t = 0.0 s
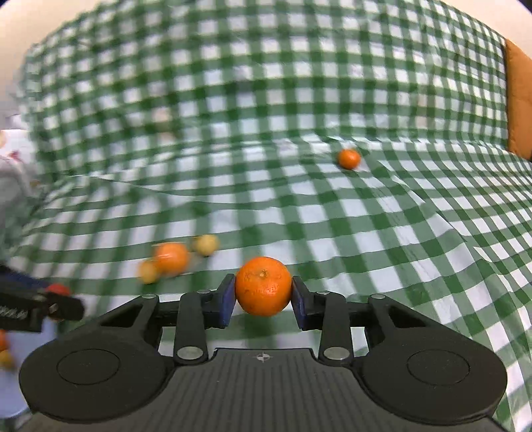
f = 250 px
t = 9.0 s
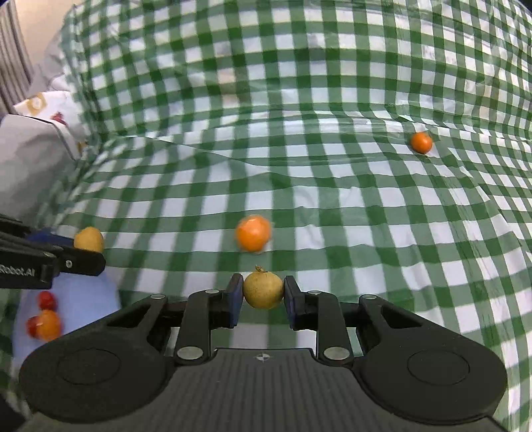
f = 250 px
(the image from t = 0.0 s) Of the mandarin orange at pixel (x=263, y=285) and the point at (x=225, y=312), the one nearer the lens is the point at (x=225, y=312).
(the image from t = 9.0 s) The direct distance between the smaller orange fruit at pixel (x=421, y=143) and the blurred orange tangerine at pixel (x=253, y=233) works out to 0.32 m.
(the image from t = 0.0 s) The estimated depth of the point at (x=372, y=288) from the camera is 0.23 m.
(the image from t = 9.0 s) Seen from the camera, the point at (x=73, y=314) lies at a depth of 0.22 m.
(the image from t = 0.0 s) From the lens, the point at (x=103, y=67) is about 0.38 m away.
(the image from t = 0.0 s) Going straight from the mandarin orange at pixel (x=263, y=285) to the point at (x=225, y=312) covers 0.03 m.
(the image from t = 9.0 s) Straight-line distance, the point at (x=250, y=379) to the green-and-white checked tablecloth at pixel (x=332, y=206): 0.27 m.
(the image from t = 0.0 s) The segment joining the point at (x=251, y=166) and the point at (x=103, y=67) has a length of 0.41 m.
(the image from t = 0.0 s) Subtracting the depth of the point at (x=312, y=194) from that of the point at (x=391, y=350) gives -0.30 m.
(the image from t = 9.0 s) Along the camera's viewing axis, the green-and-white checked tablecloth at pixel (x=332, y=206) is 0.29 m out.
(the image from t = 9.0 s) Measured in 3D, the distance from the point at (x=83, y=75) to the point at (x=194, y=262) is 0.52 m.
